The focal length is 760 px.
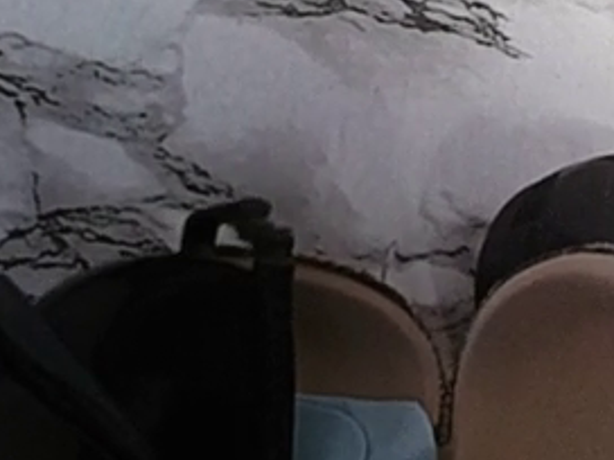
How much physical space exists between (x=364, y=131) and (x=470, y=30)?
39 millimetres

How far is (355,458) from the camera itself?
10.1 centimetres

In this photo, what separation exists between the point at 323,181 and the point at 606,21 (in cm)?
9.6

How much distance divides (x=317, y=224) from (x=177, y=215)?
0.085ft

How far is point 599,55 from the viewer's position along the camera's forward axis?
0.585 ft

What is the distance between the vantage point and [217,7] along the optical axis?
0.14 meters

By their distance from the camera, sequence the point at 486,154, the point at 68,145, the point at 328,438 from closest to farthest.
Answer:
the point at 328,438
the point at 68,145
the point at 486,154

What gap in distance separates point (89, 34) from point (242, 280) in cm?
6.2

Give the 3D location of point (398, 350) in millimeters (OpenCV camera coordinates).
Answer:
(13, 17, 110)

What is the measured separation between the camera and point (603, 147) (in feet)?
0.56

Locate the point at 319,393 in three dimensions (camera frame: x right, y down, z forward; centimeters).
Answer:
(0.2, 2.3, 10.4)

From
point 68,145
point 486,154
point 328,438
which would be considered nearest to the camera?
point 328,438

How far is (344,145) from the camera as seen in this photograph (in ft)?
0.47

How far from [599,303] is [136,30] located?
94 mm

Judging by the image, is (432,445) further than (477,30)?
No

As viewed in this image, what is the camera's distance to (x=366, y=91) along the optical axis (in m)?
0.15

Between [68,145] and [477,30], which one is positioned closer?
[68,145]

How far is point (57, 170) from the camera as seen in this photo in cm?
12.3

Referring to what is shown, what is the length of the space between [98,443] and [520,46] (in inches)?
5.12

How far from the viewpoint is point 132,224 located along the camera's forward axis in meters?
0.13

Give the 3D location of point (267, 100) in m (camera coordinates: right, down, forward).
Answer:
(-0.007, -0.024, 0.140)

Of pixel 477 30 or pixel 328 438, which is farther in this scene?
pixel 477 30

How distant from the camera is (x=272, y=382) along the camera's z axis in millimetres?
92
